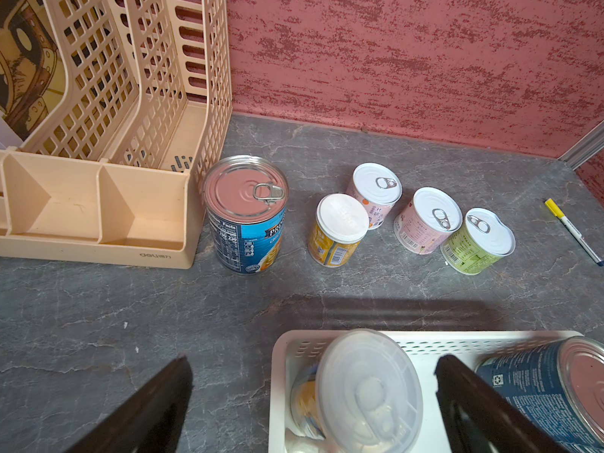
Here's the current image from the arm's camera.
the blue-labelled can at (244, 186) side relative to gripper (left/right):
Left.
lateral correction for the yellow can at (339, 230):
Right.
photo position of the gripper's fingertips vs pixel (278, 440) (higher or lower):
Higher.
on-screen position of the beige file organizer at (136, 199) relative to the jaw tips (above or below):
Above.
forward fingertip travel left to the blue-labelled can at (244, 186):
18.9 cm.
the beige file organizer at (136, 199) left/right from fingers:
Left: 20.7 cm.
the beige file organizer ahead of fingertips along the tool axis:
21.6 cm.
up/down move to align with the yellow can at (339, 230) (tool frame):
Down: 5.3 cm.
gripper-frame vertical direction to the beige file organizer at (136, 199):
Down.
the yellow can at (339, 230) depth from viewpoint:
30.0 cm.
